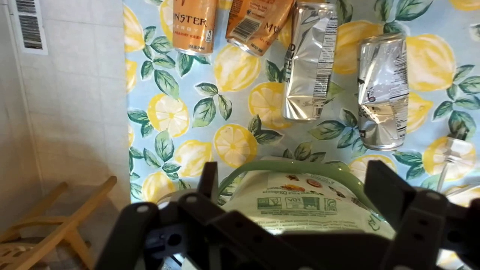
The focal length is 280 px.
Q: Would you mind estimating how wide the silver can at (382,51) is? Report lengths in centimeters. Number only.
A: 6.9
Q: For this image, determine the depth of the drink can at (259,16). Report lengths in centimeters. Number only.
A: 34.8
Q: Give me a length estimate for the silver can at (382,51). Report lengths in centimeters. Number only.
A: 15.1
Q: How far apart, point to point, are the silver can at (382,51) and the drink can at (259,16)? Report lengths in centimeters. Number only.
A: 16.0
